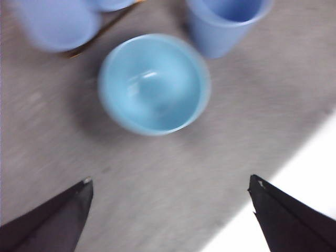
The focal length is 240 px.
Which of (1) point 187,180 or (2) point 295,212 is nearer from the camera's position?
(2) point 295,212

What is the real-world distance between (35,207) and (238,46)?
348 mm

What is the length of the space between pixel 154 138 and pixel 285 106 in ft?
0.616

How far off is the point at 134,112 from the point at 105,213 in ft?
0.437

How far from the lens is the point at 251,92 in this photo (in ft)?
1.098

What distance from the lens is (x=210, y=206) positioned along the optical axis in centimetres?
30.7

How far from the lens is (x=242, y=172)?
31.6 centimetres

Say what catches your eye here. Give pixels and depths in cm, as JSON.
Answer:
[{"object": "bowl", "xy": [152, 85], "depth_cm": 31.8}]

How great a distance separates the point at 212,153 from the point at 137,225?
134 mm

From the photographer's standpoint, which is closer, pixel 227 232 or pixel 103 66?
pixel 227 232

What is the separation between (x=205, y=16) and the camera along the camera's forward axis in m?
0.246

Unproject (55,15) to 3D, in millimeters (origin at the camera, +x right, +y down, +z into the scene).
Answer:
(-118, -112, 242)

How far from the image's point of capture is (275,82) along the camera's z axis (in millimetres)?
338

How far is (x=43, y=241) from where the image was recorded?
8.3 centimetres

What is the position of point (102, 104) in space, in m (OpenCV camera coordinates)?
(-0.094, -0.029, 0.325)

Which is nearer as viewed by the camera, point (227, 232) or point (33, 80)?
point (227, 232)

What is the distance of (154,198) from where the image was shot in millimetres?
307

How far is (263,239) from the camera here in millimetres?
303
